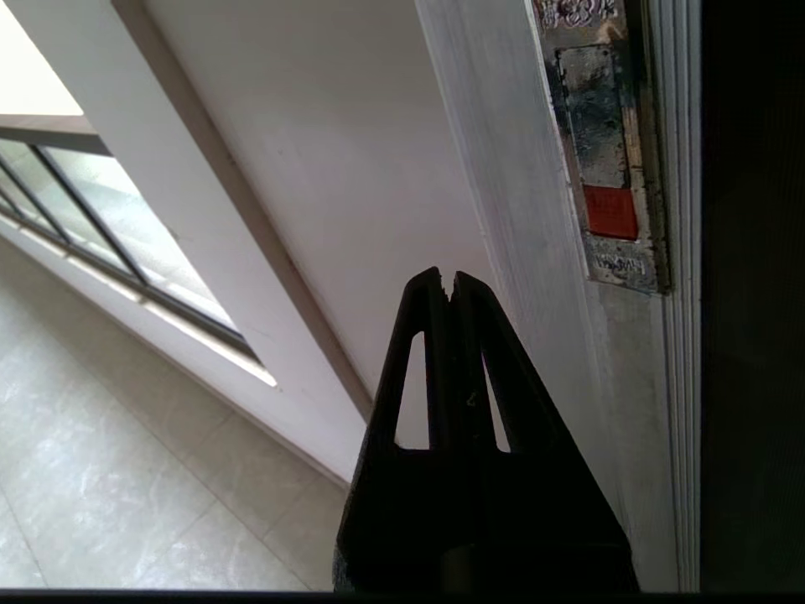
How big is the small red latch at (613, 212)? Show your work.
Real span ≈ 1.1 cm
Opposite edges: (587, 212), (635, 212)
Span in the image = 635 - 587 = 48 px
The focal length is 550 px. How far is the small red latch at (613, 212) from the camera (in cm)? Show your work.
Distance = focal length · real span / span in the image = 550 · 1.1 / 48 = 12.6 cm
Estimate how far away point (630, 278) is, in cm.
14.9
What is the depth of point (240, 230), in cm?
89.7
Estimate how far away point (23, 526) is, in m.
2.242
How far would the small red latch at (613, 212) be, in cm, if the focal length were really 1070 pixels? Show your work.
Distance = focal length · real span / span in the image = 1070 · 1.1 / 48 = 24.5 cm
